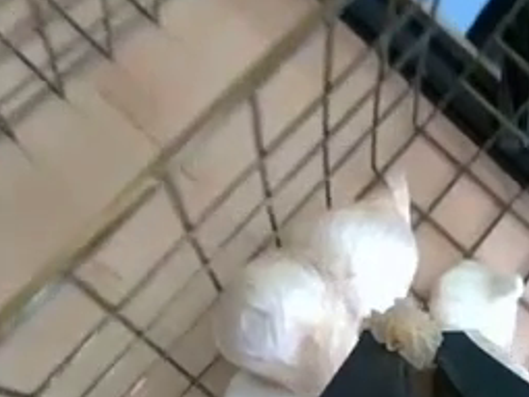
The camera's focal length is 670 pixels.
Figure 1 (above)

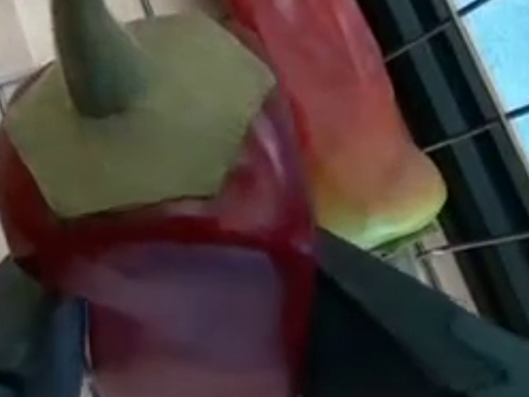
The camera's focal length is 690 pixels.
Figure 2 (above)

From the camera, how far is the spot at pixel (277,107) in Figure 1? 11.5 inches
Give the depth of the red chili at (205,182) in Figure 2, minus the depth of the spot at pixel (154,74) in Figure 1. -8.6 inches
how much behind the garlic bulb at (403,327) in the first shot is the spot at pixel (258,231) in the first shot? 7.0 inches
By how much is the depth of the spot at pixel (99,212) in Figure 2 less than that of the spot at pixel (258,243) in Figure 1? 7.8 inches
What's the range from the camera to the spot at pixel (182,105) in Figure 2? 3.2 inches
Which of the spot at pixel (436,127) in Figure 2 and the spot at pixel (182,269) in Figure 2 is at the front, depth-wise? The spot at pixel (182,269) in Figure 2
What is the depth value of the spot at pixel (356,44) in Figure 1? 12.0 inches
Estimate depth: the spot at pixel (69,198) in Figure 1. 10.9 inches
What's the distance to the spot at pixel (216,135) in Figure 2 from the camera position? 3.1 inches
